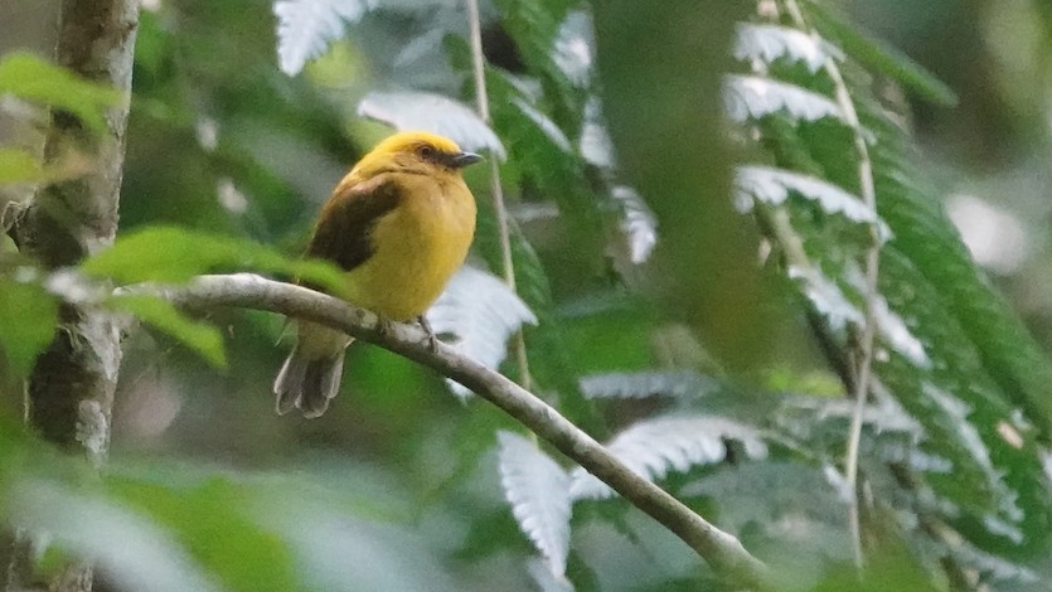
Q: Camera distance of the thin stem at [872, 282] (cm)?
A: 107.4 cm
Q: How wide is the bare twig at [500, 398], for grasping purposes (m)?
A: 0.013 m
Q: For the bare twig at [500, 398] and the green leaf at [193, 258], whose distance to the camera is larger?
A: the bare twig
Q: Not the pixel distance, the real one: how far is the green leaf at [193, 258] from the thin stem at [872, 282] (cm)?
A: 48.4 cm
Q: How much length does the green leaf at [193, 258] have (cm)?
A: 8.0 cm
